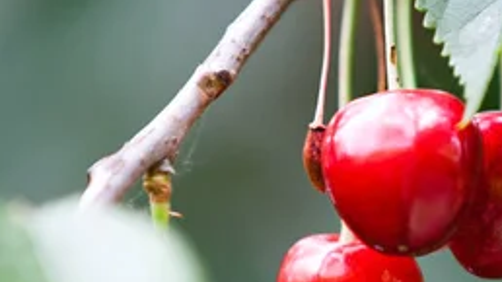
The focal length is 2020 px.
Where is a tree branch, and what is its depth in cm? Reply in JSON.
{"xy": [230, 47], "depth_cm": 28.0}
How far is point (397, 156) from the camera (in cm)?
27.8
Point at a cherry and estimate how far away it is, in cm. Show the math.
Position in the image: (401, 168)
Endpoints: (397, 253), (403, 90)
Size in pixels = √((403 − 397)² + (253 − 90)²) = 163 px
Actual size ≈ 2.3 cm
Distance = focal length × actual size ÷ size in pixels = 2020 × 2.3 ÷ 163 = 28.5 cm
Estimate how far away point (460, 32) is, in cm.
26.9
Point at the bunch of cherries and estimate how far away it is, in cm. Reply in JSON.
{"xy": [409, 218], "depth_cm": 27.8}
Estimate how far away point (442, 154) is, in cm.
28.0
